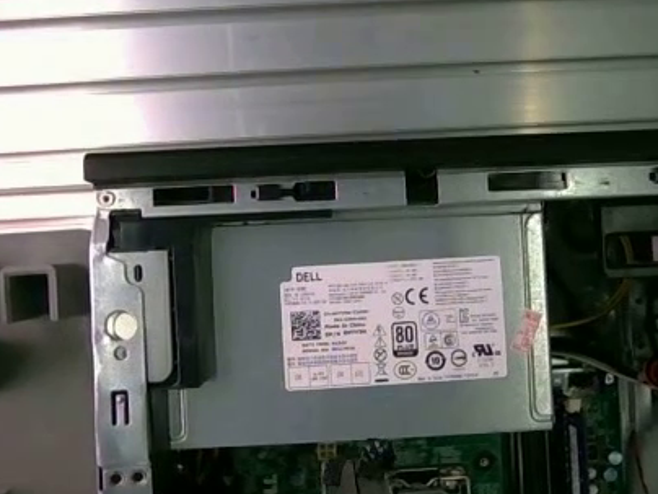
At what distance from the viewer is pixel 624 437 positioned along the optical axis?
374 millimetres

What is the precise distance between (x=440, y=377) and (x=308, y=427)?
49 mm

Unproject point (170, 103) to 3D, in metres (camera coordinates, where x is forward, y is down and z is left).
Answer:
(0.378, -0.085, 0.094)

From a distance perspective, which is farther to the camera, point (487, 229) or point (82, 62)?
point (82, 62)

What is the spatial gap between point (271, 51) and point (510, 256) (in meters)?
0.220

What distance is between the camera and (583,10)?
1.277 feet

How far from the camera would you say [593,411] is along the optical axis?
0.367 m

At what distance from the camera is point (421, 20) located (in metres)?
0.385

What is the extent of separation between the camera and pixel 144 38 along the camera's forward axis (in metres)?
0.378

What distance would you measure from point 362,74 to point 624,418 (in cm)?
25.2

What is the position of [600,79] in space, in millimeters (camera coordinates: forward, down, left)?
(389, -102, -164)

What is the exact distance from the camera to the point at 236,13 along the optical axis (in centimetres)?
38.0

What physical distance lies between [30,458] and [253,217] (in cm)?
24.9

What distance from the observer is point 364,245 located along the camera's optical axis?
22.3 centimetres

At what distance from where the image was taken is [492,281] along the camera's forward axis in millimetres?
225

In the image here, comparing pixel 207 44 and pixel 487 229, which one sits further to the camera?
pixel 207 44

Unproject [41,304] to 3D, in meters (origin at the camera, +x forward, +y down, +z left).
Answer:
(0.357, 0.032, 0.161)

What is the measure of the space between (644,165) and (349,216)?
0.101m

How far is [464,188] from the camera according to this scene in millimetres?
216

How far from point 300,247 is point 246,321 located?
0.104 ft
